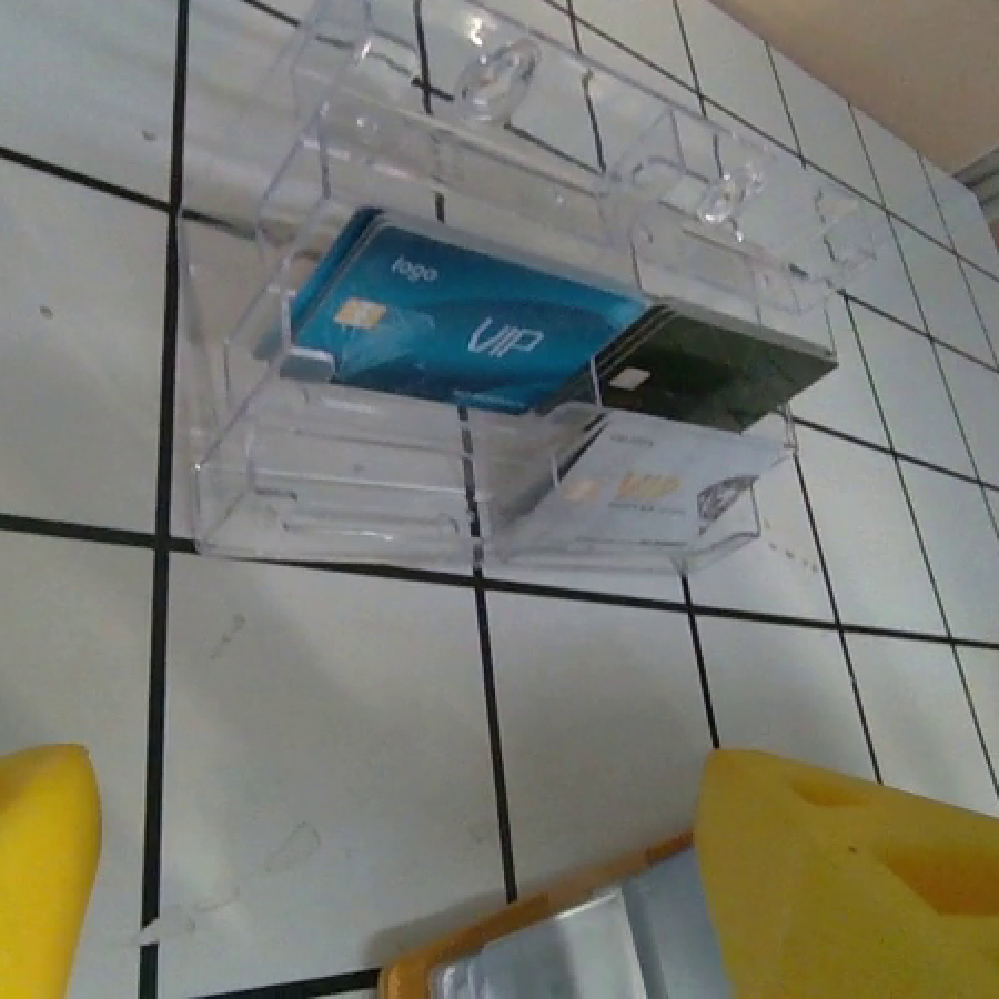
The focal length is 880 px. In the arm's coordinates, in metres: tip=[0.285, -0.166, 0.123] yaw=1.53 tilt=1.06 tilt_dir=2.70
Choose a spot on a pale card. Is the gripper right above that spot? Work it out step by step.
Pale card: pixel (653, 487)
Going straight down, the gripper lands at: (67, 847)
Gap right in the picture ≈ 0.155 m
Gap up in the picture ≈ 0.109 m
Picture right, in the arm's axes = (cos(yaw), sin(yaw)) = (cos(1.53), sin(1.53)) = (0.041, 0.999)
Picture up, in the arm's axes = (-sin(yaw), cos(yaw)) = (-0.999, 0.041)
Move = gap right × picture right + gap up × picture up = 0.155 × (0.041, 0.999) + 0.109 × (-0.999, 0.041) = (-0.103, 0.159) m
Goal = tip + move = (0.285, -0.166) + (-0.103, 0.159) = (0.182, -0.007) m
Distance to move = √((-0.103)² + 0.159²) = 0.189 m
Lined up (within 0.02 m)? 0.189 ≥ 0.02, so no
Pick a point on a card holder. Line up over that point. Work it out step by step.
Card holder: pixel (553, 374)
Going straight down, the gripper lands at: (67, 847)
Gap right in the picture ≈ 0.100 m
Gap up in the picture ≈ 0.124 m
Picture right, in the arm's axes = (cos(yaw), sin(yaw)) = (cos(1.53), sin(1.53)) = (0.041, 0.999)
Picture up, in the arm's axes = (-sin(yaw), cos(yaw)) = (-0.999, 0.041)
Move = gap right × picture right + gap up × picture up = 0.100 × (0.041, 0.999) + 0.124 × (-0.999, 0.041) = (-0.120, 0.105) m
Goal = tip + move = (0.285, -0.166) + (-0.120, 0.105) = (0.165, -0.061) m
Distance to move = √((-0.120)² + 0.105²) = 0.159 m
Already lined up (within 0.02 m)? 0.159 ≥ 0.02, so no
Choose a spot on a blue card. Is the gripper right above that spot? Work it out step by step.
Blue card: pixel (453, 336)
Going straight down, the gripper lands at: (67, 847)
Gap right in the picture ≈ 0.060 m
Gap up in the picture ≈ 0.119 m
Picture right, in the arm's axes = (cos(yaw), sin(yaw)) = (cos(1.53), sin(1.53)) = (0.041, 0.999)
Picture up, in the arm's axes = (-sin(yaw), cos(yaw)) = (-0.999, 0.041)
Move = gap right × picture right + gap up × picture up = 0.060 × (0.041, 0.999) + 0.119 × (-0.999, 0.041) = (-0.116, 0.065) m
Goal = tip + move = (0.285, -0.166) + (-0.116, 0.065) = (0.169, -0.101) m
Distance to move = √((-0.116)² + 0.065²) = 0.133 m
Lined up (within 0.02 m)? 0.133 ≥ 0.02, so no
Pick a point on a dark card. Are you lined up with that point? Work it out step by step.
Dark card: pixel (718, 371)
Going straight down, the gripper lands at: (67, 847)
Gap right in the picture ≈ 0.155 m
Gap up in the picture ≈ 0.137 m
Picture right, in the arm's axes = (cos(yaw), sin(yaw)) = (cos(1.53), sin(1.53)) = (0.041, 0.999)
Picture up, in the arm's axes = (-sin(yaw), cos(yaw)) = (-0.999, 0.041)
Move = gap right × picture right + gap up × picture up = 0.155 × (0.041, 0.999) + 0.137 × (-0.999, 0.041) = (-0.131, 0.160) m
Goal = tip + move = (0.285, -0.166) + (-0.131, 0.160) = (0.154, -0.006) m
Distance to move = √((-0.131)² + 0.160²) = 0.207 m
Lined up (within 0.02 m)? 0.207 ≥ 0.02, so no
